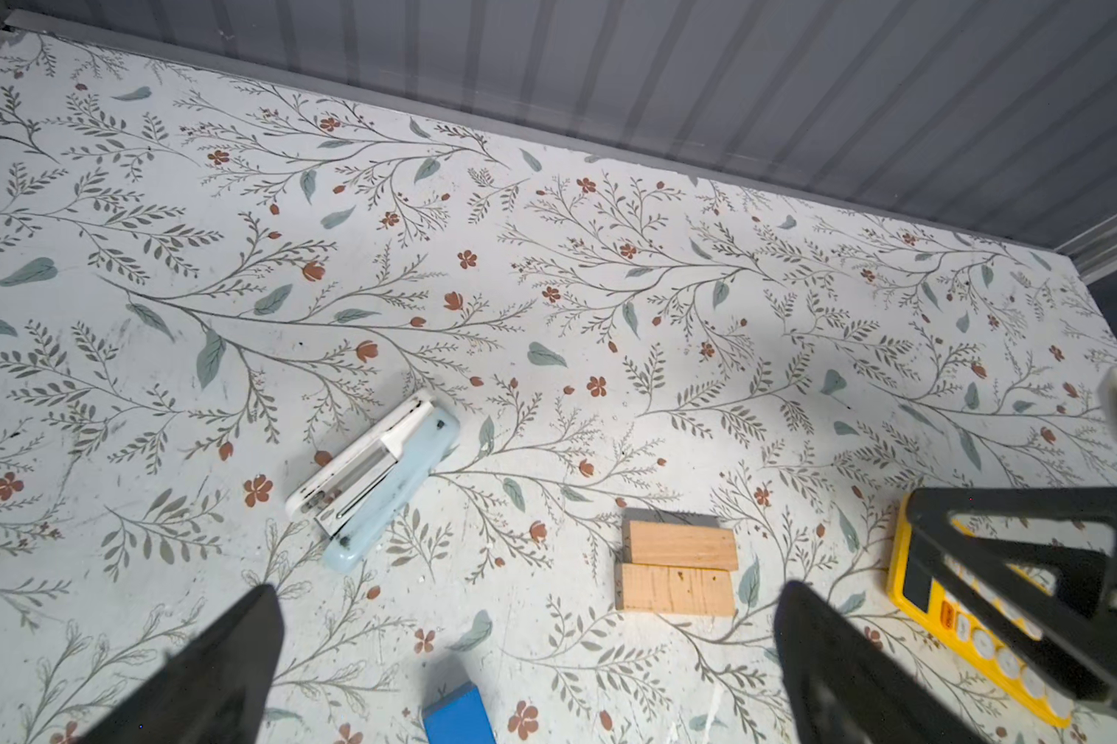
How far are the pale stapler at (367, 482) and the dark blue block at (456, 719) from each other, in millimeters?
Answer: 121 millimeters
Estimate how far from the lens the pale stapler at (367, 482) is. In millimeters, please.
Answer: 290 millimeters
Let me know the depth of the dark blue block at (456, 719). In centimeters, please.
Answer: 24.6 centimeters
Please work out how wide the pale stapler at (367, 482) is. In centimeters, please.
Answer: 4.5 centimeters
